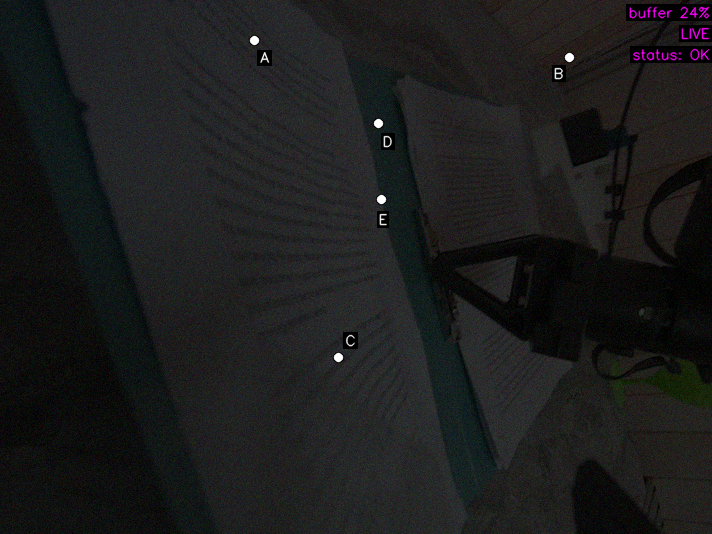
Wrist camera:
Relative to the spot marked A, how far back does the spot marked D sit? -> The depth offset of the spot marked D relative to the spot marked A is 6.9 cm.
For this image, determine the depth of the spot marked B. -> Seen from the camera, the spot marked B lies at a depth of 67.8 cm.
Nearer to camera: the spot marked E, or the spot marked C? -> Between the spot marked C and the spot marked E, the nearer to the camera turns out to be the spot marked C.
